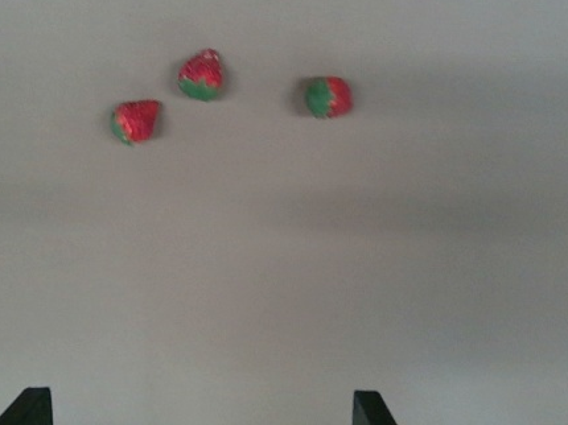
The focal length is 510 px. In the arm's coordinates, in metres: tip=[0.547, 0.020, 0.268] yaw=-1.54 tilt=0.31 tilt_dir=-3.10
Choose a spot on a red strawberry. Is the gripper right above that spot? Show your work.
Red strawberry: pixel (201, 74)
Spot straight below the gripper: (221, 151)
Offset right in the image ~ -0.012 m
Offset up in the image ~ 0.065 m
Image right, in the arm's axes = (cos(yaw), sin(yaw)) = (cos(-1.54), sin(-1.54)) = (0.031, -1.000)
Image up, in the arm's axes = (-sin(yaw), cos(yaw)) = (1.000, 0.031)
Move = offset right * image right + offset up * image up = -0.012 * (0.031, -1.000) + 0.065 * (1.000, 0.031) = (0.065, 0.014) m
Target = tip + move = (0.547, 0.020) + (0.065, 0.014) = (0.612, 0.034) m
Length of the move = sqrt(0.065**2 + 0.014**2) = 0.066 m
Lined up (within 0.02 m)? 0.066 >= 0.02, so no
